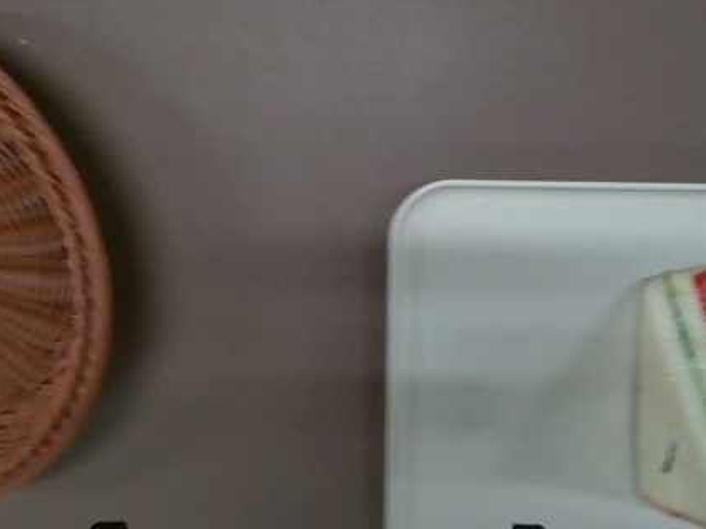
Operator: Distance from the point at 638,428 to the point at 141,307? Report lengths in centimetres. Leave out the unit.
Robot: 31.4
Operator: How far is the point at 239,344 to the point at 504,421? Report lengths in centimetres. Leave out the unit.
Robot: 17.1
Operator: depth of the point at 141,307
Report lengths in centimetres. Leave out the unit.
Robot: 40.0
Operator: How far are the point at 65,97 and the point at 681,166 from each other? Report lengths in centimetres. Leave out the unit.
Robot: 34.5
